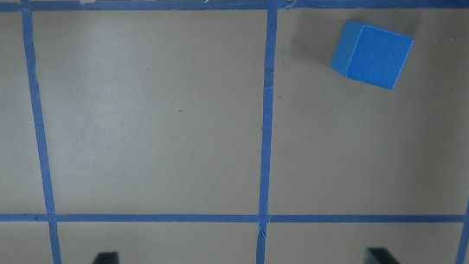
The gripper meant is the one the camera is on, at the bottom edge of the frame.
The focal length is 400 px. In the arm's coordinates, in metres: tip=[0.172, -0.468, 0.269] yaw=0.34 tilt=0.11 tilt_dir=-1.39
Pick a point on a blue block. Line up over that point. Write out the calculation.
Blue block: at (372, 53)
Where the gripper would land: (225, 111)
Error right in the image ≈ 0.130 m
Error up in the image ≈ 0.061 m
Image right, in the arm's axes = (cos(yaw), sin(yaw)) = (cos(0.34), sin(0.34)) = (0.943, 0.333)
Image up, in the arm's axes = (-sin(yaw), cos(yaw)) = (-0.333, 0.943)
Move = error right * image right + error up * image up = 0.130 * (0.943, 0.333) + 0.061 * (-0.333, 0.943) = (0.102, 0.101) m
New position = tip + move = (0.172, -0.468) + (0.102, 0.101) = (0.274, -0.367) m
Length of the move = sqrt(0.102^2 + 0.101^2) = 0.144 m
Lined up before moving (within 0.02 m)? 0.144 >= 0.02, so no
